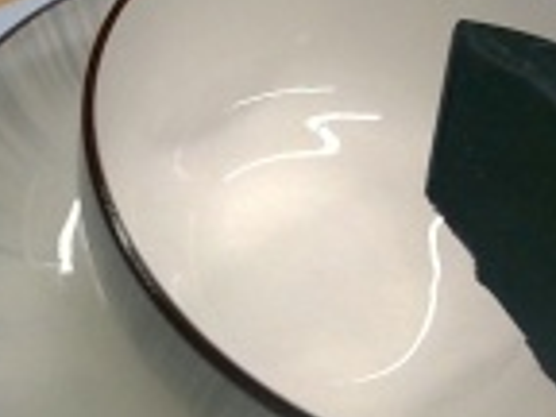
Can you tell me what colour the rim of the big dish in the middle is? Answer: The rim is dark brown.
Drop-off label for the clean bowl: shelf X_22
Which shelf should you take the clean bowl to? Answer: The clean bowl should go to shelf X_22.
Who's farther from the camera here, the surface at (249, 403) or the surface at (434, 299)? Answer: The surface at (434, 299).
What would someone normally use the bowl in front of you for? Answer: A bowl is normally used for holding or serving food.
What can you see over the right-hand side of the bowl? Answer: A dark, angular piece
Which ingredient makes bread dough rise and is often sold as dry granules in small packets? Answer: Yeast
